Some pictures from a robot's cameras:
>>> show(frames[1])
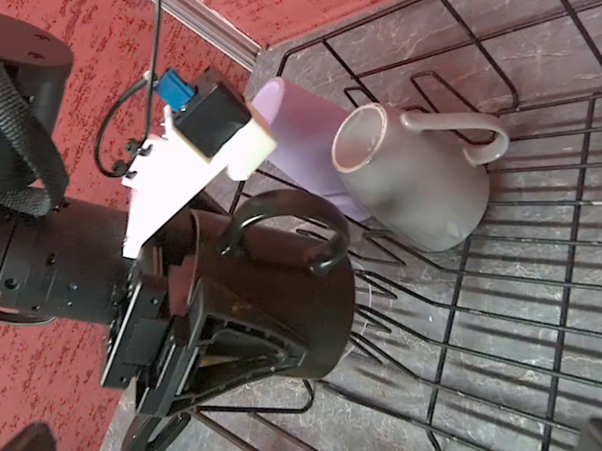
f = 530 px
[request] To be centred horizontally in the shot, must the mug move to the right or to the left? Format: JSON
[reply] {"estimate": "left"}
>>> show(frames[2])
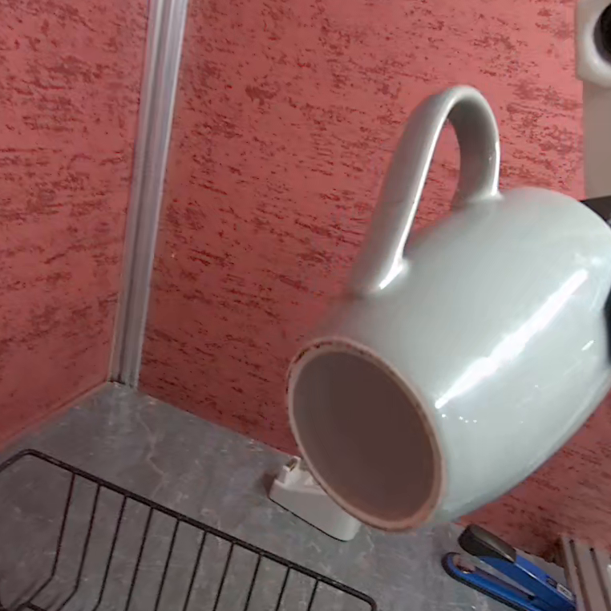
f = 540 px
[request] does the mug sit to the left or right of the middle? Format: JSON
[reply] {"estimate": "right"}
